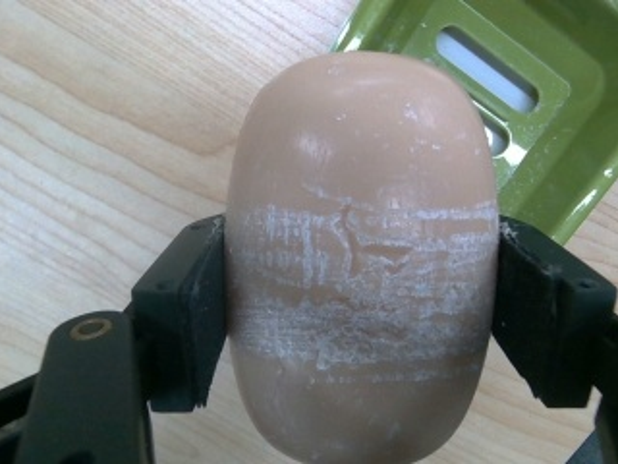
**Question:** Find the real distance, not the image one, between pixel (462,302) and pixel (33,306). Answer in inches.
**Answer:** Around 6.8 in, point to point.

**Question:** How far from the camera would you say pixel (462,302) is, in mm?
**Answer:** Pixel (462,302) sits about 77 mm away.

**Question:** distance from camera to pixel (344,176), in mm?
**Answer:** Close to 71 mm.

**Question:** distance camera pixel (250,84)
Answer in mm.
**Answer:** Pixel (250,84) sits about 153 mm away.

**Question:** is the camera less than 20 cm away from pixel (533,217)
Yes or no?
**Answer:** Yes

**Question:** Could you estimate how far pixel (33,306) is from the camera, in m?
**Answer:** The camera is 0.176 m from pixel (33,306).

